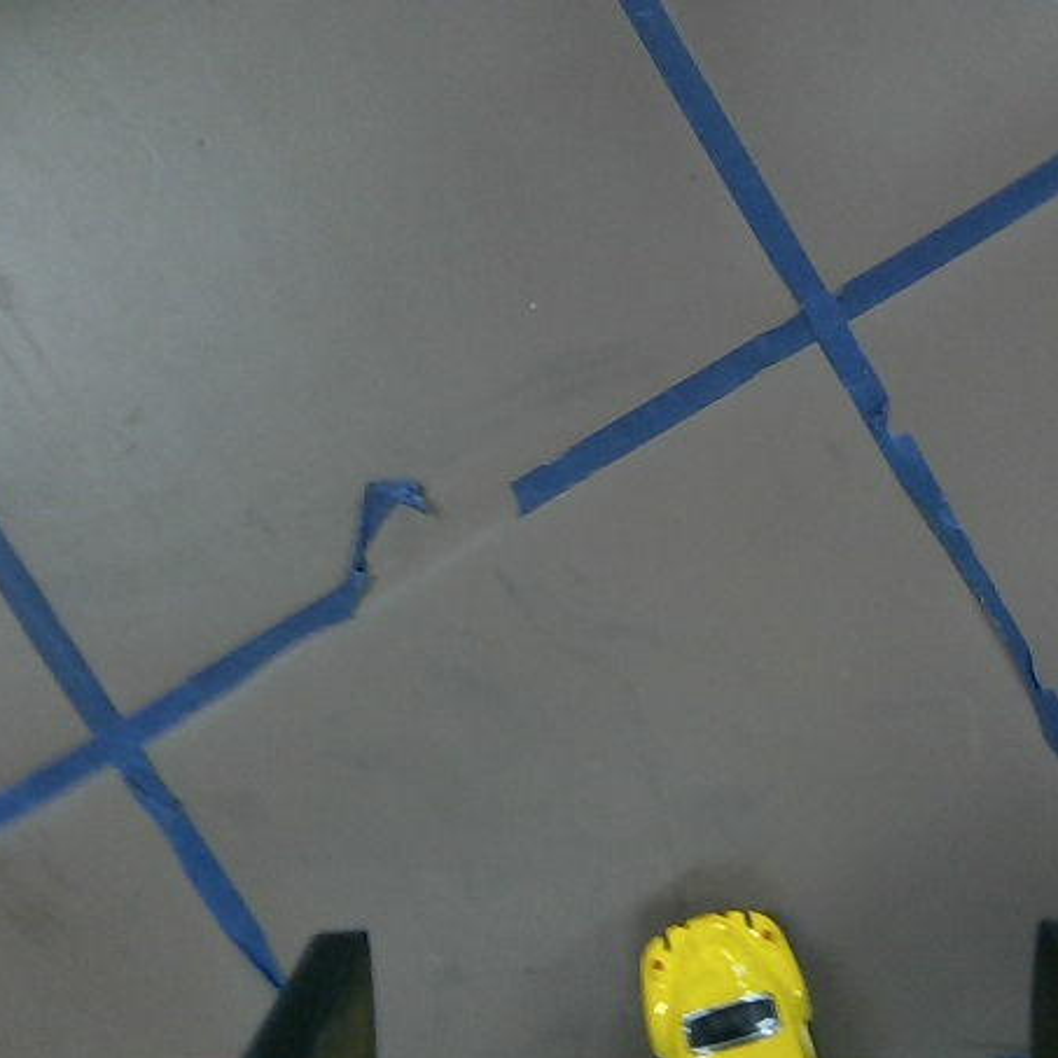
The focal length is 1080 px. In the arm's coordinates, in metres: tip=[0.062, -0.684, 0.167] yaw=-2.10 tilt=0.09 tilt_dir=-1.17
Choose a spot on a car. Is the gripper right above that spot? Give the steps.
Car: pixel (729, 1010)
Spot straight below the gripper: (630, 745)
Error right in the image ≈ 0.025 m
Error up in the image ≈ -0.069 m
Image right, in the arm's axes = (cos(yaw), sin(yaw)) = (cos(-2.10), sin(-2.10)) = (-0.505, -0.863)
Image up, in the arm's axes = (-sin(yaw), cos(yaw)) = (0.863, -0.505)
Move = error right × image right + error up × image up = 0.025 × (-0.505, -0.863) + (-0.069) × (0.863, -0.505) = (-0.072, 0.013) m
New position = tip + move = (0.062, -0.684) + (-0.072, 0.013) = (-0.010, -0.671) m
Distance to move = √((-0.072)² + 0.013²) = 0.073 m
Lined up (within 0.02 m)? 0.073 ≥ 0.02, so no
